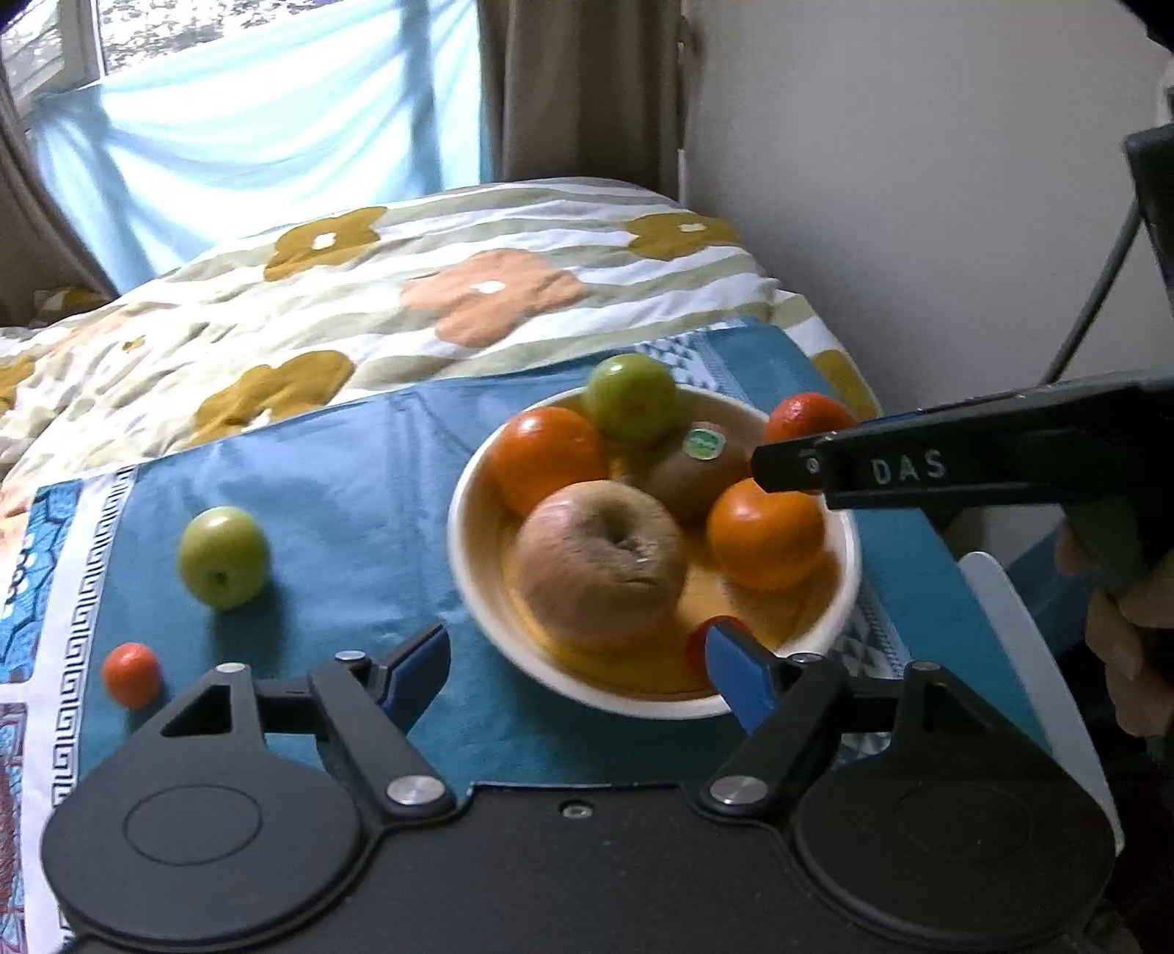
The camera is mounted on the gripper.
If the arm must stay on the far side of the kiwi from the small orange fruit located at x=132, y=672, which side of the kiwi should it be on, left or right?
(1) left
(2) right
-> 2
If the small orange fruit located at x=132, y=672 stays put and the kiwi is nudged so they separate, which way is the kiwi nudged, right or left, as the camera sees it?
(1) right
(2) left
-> 1
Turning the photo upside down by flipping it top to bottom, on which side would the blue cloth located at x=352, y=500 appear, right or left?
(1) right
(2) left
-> 2
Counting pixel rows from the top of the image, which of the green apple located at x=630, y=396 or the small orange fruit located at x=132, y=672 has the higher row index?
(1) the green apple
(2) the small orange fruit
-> 2
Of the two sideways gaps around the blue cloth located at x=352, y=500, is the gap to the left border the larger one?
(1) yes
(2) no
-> 2
